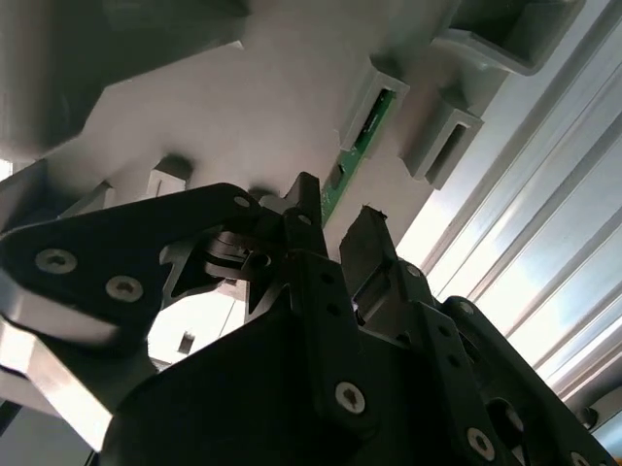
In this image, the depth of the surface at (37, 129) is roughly 5.3 cm.
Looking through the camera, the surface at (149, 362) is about 7.1 cm away.
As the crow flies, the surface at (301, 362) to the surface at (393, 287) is 5.3 cm.
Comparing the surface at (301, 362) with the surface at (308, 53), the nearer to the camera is the surface at (301, 362).
